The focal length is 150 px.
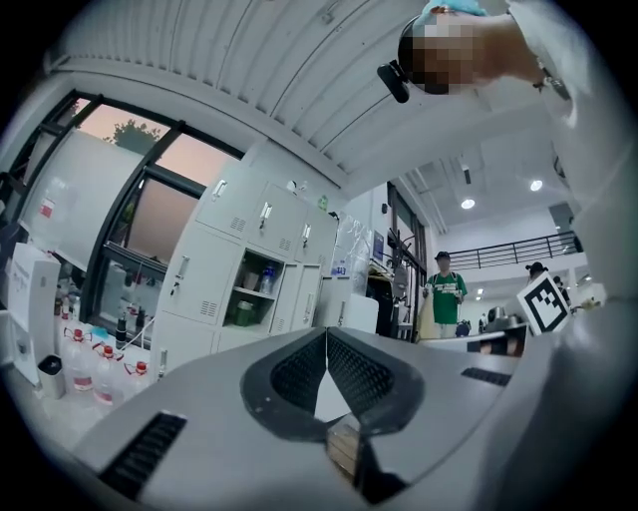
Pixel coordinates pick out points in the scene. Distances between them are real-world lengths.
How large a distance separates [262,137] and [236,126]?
0.991ft

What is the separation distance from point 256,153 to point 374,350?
174.3cm

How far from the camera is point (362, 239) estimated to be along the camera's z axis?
1368 mm

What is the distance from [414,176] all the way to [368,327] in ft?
15.434

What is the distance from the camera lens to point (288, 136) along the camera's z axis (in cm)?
142.1

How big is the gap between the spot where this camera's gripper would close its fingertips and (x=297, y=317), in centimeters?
66.1

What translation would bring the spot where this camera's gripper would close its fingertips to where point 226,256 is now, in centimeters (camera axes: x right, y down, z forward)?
(-47.4, -4.5, 56.9)

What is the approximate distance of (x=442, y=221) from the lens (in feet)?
16.726

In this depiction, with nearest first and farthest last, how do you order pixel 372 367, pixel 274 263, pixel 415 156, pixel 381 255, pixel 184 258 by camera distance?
pixel 372 367 < pixel 184 258 < pixel 274 263 < pixel 415 156 < pixel 381 255

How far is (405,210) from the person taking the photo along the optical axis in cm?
459.0

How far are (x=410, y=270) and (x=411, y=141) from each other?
362.1cm

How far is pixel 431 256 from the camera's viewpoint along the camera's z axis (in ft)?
16.221

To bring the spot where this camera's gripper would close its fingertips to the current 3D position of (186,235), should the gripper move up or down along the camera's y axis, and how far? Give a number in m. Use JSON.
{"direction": "up", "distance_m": 0.149}

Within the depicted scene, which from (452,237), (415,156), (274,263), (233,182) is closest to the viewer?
(233,182)

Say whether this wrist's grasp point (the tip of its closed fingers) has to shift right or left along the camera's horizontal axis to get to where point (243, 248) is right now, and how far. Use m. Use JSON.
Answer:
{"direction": "left", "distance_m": 0.410}

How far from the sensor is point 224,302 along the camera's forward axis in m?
0.642

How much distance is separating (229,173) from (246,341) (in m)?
0.928

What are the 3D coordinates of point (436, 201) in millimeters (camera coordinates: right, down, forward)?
(4074, -1915, 4387)

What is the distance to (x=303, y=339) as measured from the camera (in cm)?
9.0

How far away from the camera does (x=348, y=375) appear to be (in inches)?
3.12

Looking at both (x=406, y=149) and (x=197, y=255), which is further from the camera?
(x=406, y=149)

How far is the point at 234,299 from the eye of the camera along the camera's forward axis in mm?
952

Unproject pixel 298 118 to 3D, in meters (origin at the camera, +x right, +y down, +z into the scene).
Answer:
(-0.237, -1.478, 1.284)

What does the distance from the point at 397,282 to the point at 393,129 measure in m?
1.550

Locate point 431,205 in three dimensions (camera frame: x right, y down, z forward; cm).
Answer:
(400.6, -182.3, 460.2)

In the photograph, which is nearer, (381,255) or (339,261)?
(339,261)
